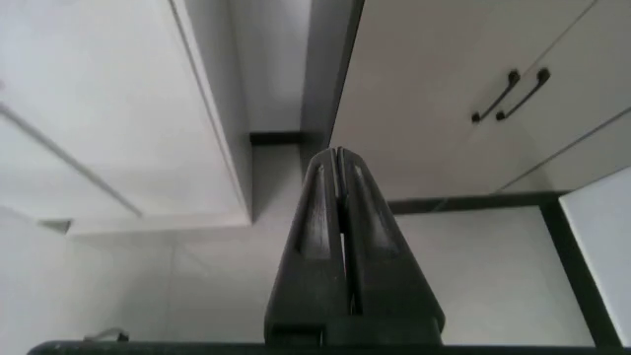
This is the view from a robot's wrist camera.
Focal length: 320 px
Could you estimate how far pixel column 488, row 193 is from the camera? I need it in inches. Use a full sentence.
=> Measured from the camera, pixel column 488, row 193 is 40.3 in away.
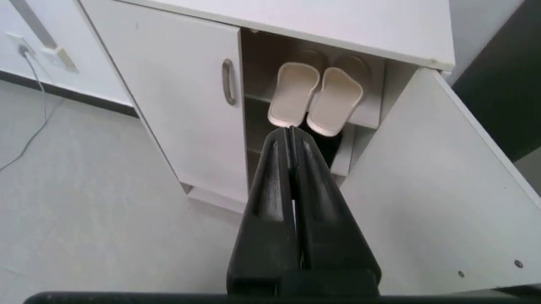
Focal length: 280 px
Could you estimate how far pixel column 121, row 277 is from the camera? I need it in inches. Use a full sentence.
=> Measured from the camera, pixel column 121, row 277 is 38.3 in away.
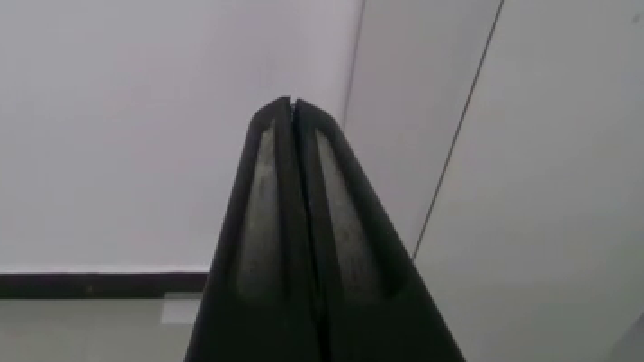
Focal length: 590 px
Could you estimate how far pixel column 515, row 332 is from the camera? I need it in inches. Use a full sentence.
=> Measured from the camera, pixel column 515, row 332 is 25.4 in away.
